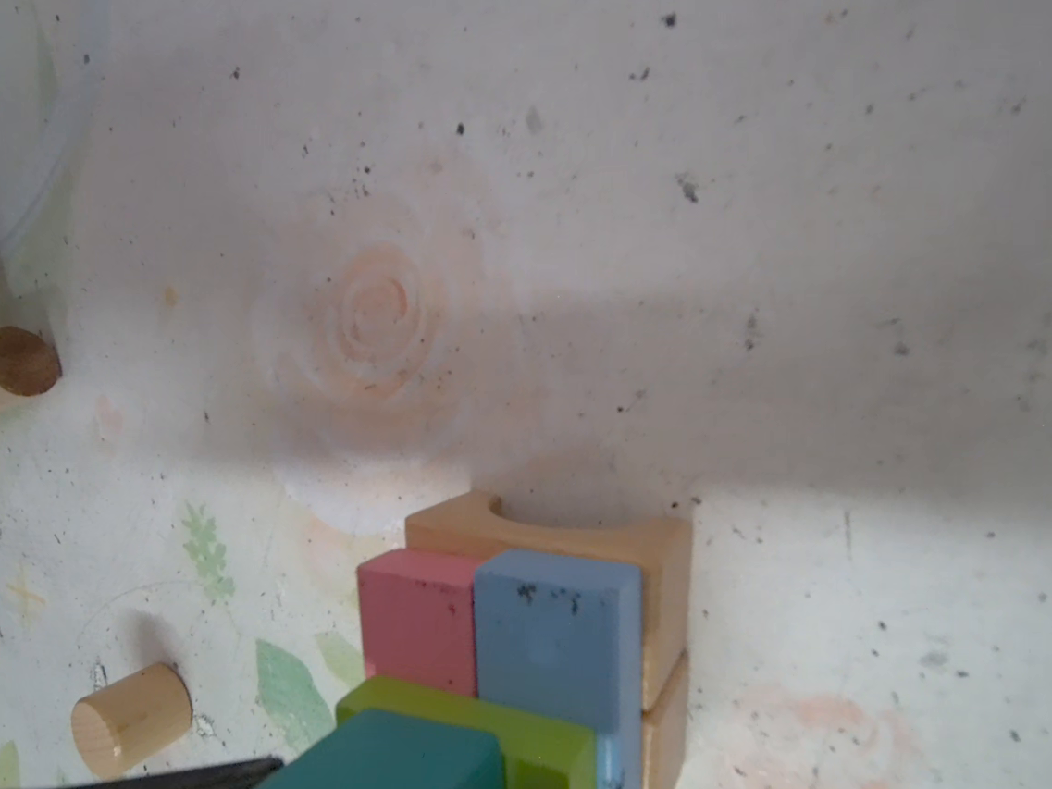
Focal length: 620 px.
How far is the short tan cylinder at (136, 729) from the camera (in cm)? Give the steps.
Real size ≈ 2.8 cm
Endpoints: (114, 684), (150, 756)
Size in pixels = √((150 − 114)² + (756 − 684)²) = 80 px
Depth = focal length × real size / size in pixels = 620 × 2.8 / 80 = 21.7 cm
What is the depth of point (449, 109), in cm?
15.1
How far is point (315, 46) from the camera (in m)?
0.17
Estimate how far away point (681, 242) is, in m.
0.13
